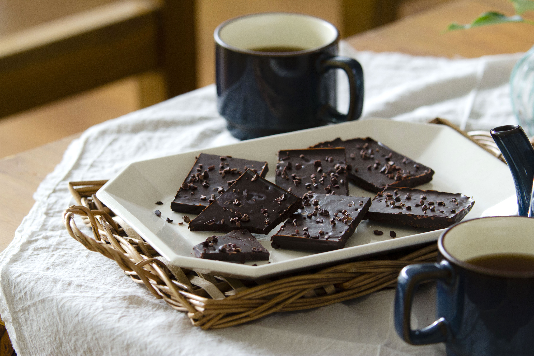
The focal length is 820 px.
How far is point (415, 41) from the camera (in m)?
0.833
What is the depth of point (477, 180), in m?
0.546
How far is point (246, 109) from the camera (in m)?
0.612
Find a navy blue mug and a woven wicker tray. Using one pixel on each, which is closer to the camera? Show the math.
Navy blue mug: at (281, 74), depth ~ 59.2 cm
Woven wicker tray: at (233, 292), depth ~ 45.0 cm
Depths: 45.0 < 59.2
Closer: woven wicker tray
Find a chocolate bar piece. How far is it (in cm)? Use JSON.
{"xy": [379, 165], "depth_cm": 55.9}
